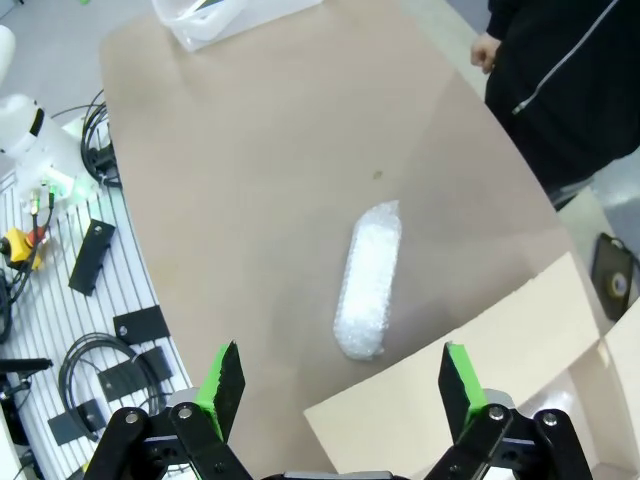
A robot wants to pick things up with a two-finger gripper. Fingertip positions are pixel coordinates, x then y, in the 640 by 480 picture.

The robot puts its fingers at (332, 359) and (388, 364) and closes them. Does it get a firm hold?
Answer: No

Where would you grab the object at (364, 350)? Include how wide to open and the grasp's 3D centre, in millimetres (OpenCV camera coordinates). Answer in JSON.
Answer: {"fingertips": [[337, 273], [398, 282]], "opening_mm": 73, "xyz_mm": [57, 36, 422]}

